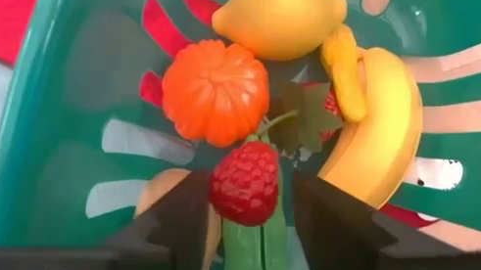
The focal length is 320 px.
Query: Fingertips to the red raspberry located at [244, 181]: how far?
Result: 0.012 meters
